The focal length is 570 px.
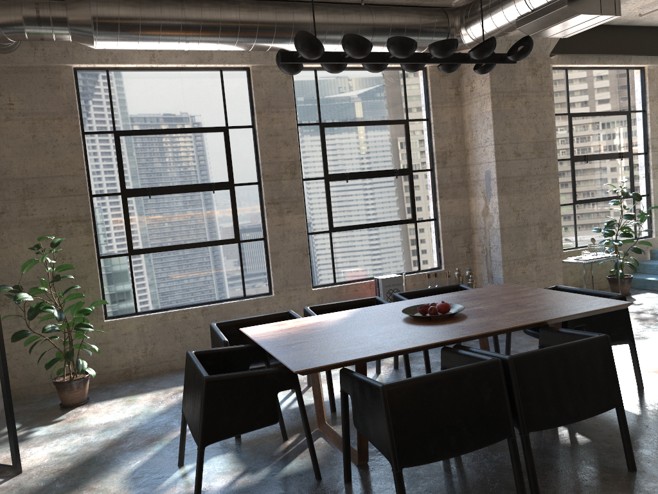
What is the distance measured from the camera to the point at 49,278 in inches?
200

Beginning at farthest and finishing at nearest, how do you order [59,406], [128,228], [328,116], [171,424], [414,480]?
[328,116]
[128,228]
[59,406]
[171,424]
[414,480]

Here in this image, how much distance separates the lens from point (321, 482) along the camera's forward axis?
3.31 m

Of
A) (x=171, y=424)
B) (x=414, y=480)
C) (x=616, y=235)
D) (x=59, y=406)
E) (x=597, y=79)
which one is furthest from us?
(x=597, y=79)

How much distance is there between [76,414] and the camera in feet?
16.1

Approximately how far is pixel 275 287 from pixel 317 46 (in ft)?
11.5

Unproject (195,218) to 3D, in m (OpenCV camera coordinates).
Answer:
(-1.44, -0.31, 6.12)

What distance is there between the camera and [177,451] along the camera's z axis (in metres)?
3.93

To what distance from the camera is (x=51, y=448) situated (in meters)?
4.20

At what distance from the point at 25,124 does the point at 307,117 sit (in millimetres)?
2885

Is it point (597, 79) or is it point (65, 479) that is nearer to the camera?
point (65, 479)

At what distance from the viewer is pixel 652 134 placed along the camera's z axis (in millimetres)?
8458

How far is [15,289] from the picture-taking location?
16.3 feet

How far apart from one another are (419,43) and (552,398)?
14.5 feet

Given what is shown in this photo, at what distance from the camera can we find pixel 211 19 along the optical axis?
17.4 feet

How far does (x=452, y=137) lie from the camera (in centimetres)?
718

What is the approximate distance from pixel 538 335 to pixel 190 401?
2751 millimetres

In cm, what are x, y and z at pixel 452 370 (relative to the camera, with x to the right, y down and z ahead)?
(61, 61, 282)

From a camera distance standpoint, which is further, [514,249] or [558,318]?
[514,249]

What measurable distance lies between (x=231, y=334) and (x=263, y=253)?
1.93m

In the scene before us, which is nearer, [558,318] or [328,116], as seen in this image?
[558,318]

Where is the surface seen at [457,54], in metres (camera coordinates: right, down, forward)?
(0.90, -1.35, 3.99)

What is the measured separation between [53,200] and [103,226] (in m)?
0.52
